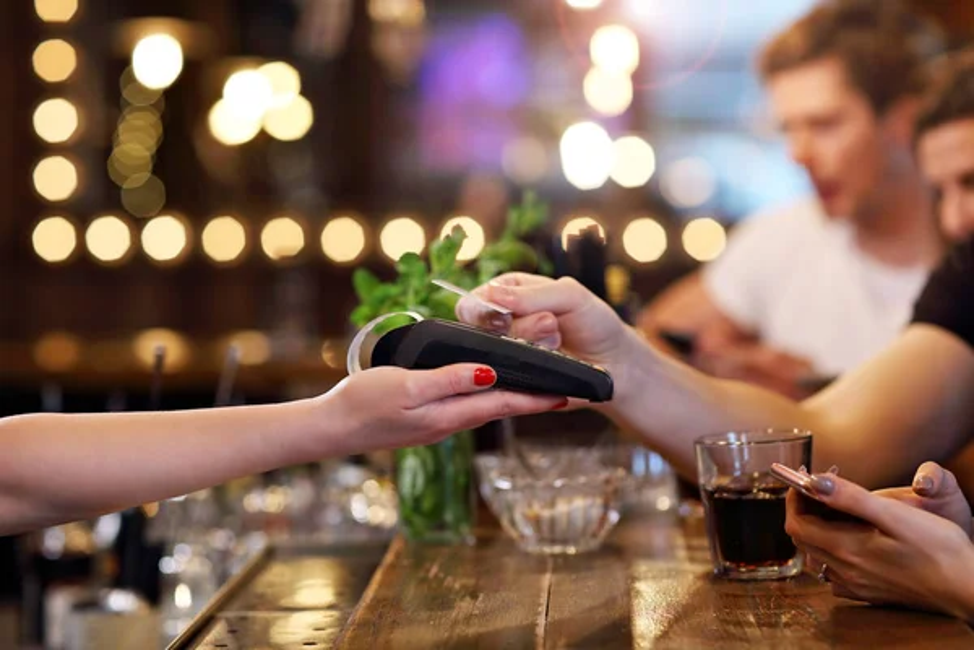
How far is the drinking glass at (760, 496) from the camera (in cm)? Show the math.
Edge pixels: (753, 431), (753, 578)
Real span: about 14.1 cm
Span in pixels = 578 - 431 = 147 px
Focal length: about 1420 px
Depth = focal length * real span / span in pixels = 1420 * 14.1 / 147 = 136.2 cm
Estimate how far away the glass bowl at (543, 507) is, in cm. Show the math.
Edge pixels: (479, 486), (626, 486)
Real span: about 16.6 cm
Span in pixels = 626 - 479 = 147 px
Depth = focal length * real span / span in pixels = 1420 * 16.6 / 147 = 160.4 cm
